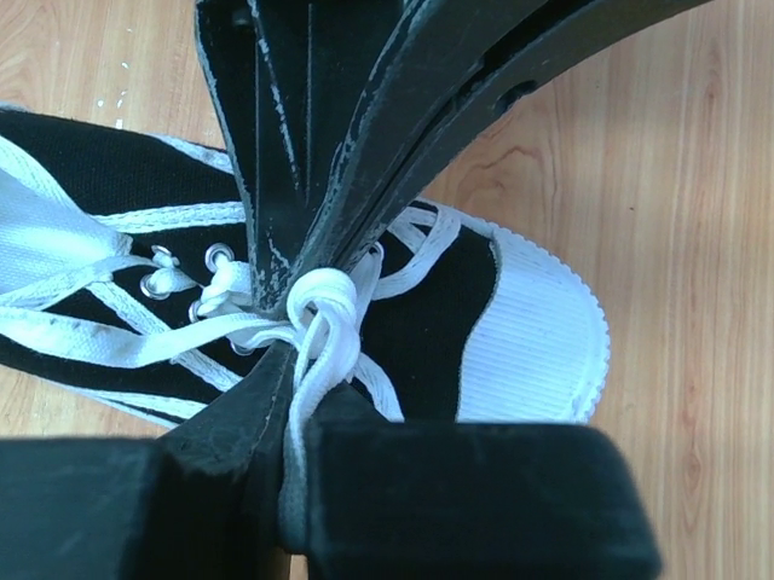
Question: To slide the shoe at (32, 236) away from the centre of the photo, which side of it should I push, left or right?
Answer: Right.

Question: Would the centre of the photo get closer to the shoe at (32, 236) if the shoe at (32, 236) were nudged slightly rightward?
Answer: Yes.

